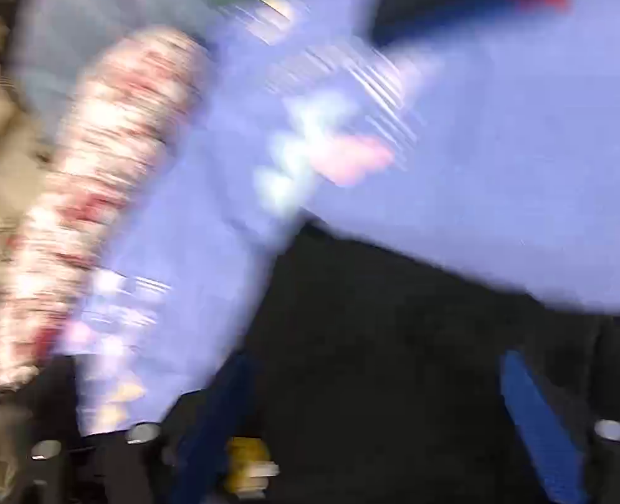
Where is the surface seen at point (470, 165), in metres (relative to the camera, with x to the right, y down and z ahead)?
(0.123, -0.068, 0.274)

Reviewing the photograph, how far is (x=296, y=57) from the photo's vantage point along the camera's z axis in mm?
525

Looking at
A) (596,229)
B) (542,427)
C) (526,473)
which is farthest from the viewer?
(596,229)

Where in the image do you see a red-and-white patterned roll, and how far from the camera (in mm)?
(104, 194), 678 mm

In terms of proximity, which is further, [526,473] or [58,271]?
[58,271]

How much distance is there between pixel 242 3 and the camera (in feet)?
2.32

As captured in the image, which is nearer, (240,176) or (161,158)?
(240,176)

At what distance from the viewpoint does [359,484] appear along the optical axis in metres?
0.19

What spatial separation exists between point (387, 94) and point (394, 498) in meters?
0.37

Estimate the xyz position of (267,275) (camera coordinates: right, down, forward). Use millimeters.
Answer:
(-39, 21, 346)

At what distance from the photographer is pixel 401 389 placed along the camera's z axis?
20.5cm

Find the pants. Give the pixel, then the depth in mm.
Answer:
[417, 377], 203 mm

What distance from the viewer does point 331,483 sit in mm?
200

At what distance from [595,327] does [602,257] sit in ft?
0.19

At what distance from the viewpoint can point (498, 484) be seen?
5.78 inches

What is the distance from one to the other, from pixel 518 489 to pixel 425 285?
13.3cm

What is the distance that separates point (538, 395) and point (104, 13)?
121.8cm

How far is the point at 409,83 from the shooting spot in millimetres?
362

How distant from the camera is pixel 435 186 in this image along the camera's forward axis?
0.29 m
